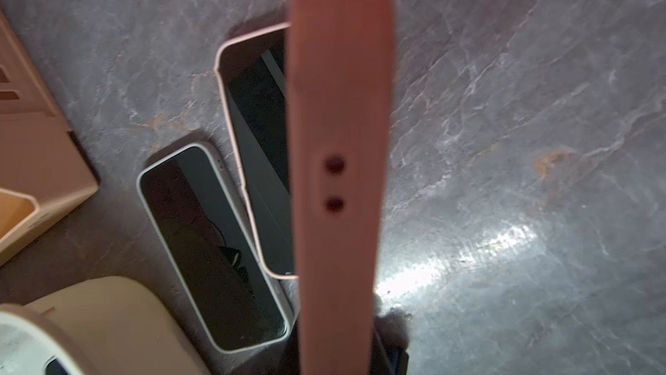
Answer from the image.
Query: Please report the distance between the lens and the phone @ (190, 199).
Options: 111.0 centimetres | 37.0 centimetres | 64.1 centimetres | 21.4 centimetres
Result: 21.4 centimetres
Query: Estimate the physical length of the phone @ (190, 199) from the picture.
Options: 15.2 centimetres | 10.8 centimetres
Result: 15.2 centimetres
